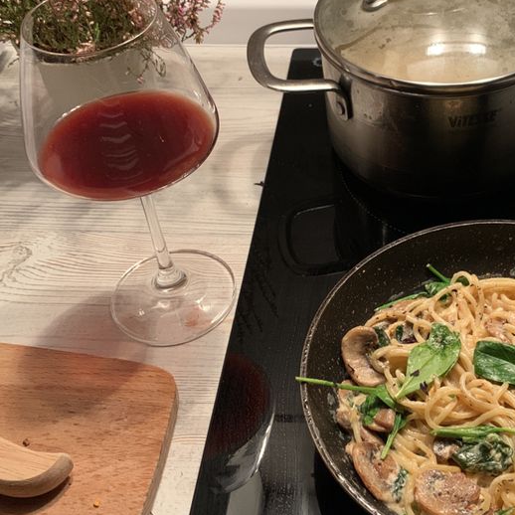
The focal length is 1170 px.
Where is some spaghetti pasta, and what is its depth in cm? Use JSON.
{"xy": [488, 417], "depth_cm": 67.0}
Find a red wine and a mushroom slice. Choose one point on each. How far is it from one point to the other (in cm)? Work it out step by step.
Red wine: pixel (126, 144), depth ≈ 64.2 cm
Mushroom slice: pixel (450, 497), depth ≈ 62.4 cm
Gap in the image plane ≈ 26.0 cm
Depth gap = 64.2 - 62.4 = 1.8 cm
Distance = sqrt(gap in the image plane^2 + depth gap^2) = sqrt(26.0^2 + 1.8^2) = 26.1 cm
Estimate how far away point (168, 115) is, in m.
0.656
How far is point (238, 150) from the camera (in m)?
0.871
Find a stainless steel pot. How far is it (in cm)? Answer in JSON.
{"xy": [444, 62], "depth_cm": 72.4}
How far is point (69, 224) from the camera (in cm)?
82.1
